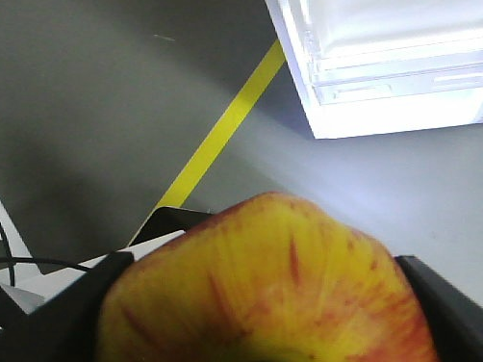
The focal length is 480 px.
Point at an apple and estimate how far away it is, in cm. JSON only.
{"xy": [274, 310], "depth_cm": 8.4}
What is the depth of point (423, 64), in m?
0.649
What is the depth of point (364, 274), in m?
0.091
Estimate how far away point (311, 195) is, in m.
1.078
